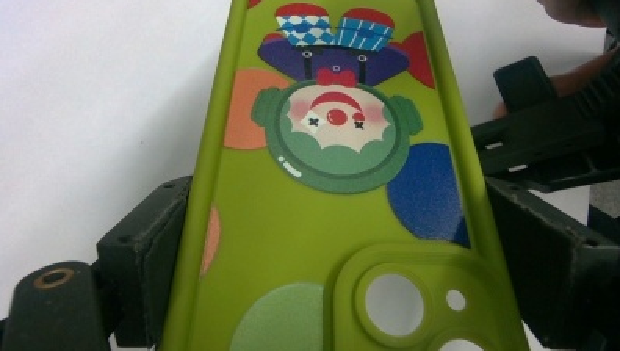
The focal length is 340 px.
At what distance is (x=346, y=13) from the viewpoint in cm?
10.9

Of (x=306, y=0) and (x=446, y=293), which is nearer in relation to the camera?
(x=446, y=293)

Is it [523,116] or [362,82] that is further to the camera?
[523,116]

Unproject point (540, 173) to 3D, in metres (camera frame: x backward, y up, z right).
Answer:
(-0.140, 0.001, 0.095)

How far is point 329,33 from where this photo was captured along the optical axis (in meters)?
0.10

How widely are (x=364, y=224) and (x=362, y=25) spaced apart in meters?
0.07

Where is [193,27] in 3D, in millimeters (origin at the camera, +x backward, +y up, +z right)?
(-224, 99, -78)

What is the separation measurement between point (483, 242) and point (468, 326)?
0.02 meters

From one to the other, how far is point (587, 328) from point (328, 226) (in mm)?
51

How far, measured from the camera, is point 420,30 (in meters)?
0.11

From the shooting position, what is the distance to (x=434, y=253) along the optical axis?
7.3 cm

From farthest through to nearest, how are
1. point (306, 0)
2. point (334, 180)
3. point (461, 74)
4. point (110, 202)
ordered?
point (461, 74), point (110, 202), point (306, 0), point (334, 180)

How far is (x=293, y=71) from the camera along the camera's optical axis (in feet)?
0.31

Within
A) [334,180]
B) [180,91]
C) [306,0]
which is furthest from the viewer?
[180,91]

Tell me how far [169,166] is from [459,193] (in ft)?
0.49

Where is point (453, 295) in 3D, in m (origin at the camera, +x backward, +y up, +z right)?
(-0.069, -0.024, 0.029)

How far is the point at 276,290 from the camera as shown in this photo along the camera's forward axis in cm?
6.9

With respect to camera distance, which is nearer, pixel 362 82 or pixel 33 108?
pixel 362 82

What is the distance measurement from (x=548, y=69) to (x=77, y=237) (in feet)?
1.13

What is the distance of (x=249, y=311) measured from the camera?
0.07m

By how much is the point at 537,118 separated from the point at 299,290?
4.64 inches

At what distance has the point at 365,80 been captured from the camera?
96 millimetres

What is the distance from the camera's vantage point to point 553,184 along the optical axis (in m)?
0.14
